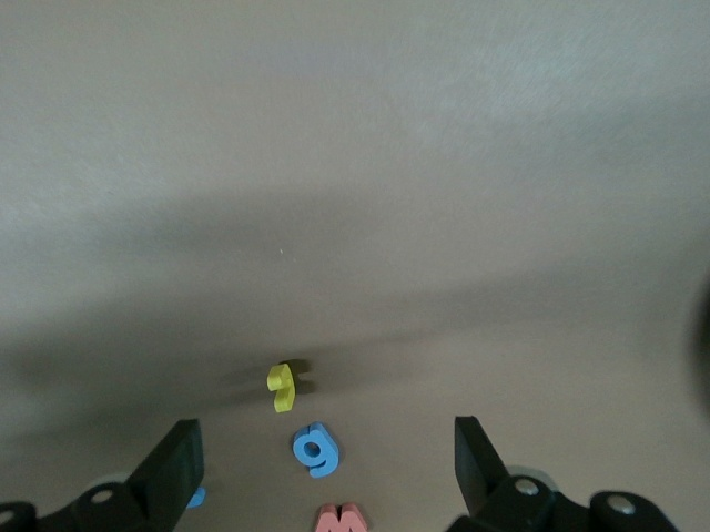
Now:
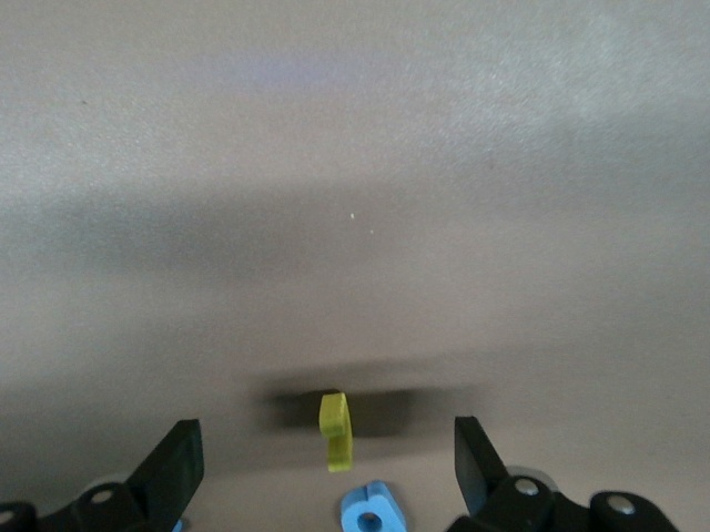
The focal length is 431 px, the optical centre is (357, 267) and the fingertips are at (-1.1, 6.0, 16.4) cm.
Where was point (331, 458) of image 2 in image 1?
[277, 404]
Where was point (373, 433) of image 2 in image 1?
[309, 385]
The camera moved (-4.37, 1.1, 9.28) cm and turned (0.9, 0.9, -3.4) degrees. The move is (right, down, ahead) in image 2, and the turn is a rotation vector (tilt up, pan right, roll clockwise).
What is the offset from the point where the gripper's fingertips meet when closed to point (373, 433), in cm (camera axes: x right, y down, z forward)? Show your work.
In image 1: (309, 385)
Lens distortion: small
With the camera's turn undone = (309, 385) rotated by (-0.9, -0.9, 3.4) degrees = (295, 389)
Shift in x = 295 − 373 = -78 px
Pixels from centre = 295 − 357 = -62 px
Depth = (focal length × move right − pixels from centre × move ahead) / shift = (431 × (-4.37) − (-62) × 9.28) / (-78) = (-1883.47 − (-575.36)) / (-78) = -1308.11 / (-78) = 16.8 cm
Right of the camera = (x − centre x) × depth / focal length = (373 − 357) × 16.8 / 431 = 0.6 cm
Down from the camera = (y − centre y) × depth / focal length = (433 − 267) × 16.8 / 431 = 6.5 cm
From the fingertips = (right, down, depth) − fingertips = (0.6, 6.5, 16.8) − (-1.1, 6.0, 16.4) = (1.7, 0.5, 0.4) cm
If I closed now, would that point be between the fingertips? yes
